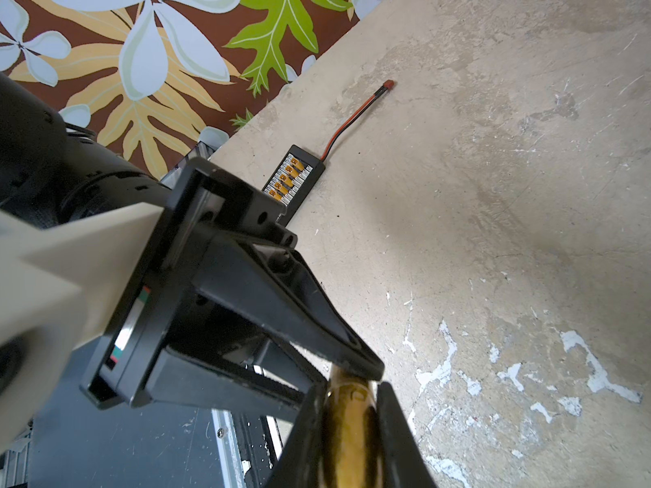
Depth to pixel (508, 398), please. (Unit: inches) About 9.2 in.
I need to know which of pixel (532, 356) and pixel (146, 447) is farther from the camera. Pixel (146, 447).
depth from camera for pixel (193, 147)
(Unit: inches) About 23.2 in.
